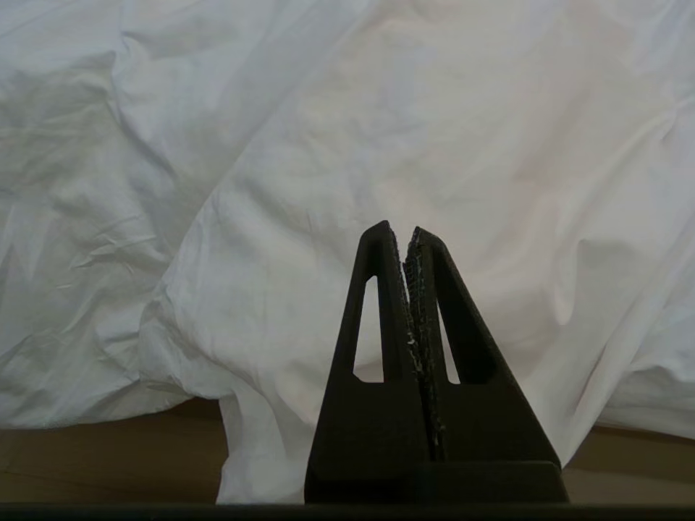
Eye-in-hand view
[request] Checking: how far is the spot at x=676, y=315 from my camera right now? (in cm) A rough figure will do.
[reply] 25 cm.
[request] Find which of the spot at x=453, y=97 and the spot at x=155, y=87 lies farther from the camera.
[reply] The spot at x=155, y=87.
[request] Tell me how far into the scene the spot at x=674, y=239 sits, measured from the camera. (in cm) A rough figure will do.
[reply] 27 cm.
